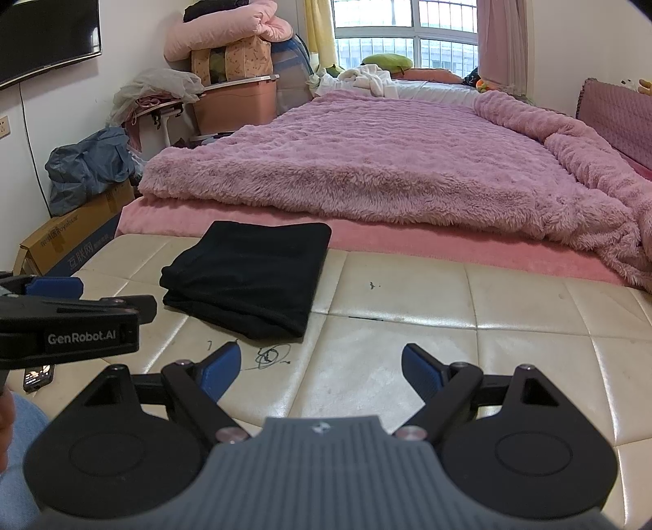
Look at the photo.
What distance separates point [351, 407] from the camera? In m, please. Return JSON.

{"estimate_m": 0.302}

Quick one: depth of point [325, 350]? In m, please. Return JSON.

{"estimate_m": 0.366}

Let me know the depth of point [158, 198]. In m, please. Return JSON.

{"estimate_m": 0.710}

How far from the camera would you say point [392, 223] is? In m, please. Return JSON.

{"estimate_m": 0.561}

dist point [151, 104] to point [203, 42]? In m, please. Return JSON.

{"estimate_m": 0.601}

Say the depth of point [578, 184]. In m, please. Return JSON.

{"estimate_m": 0.637}

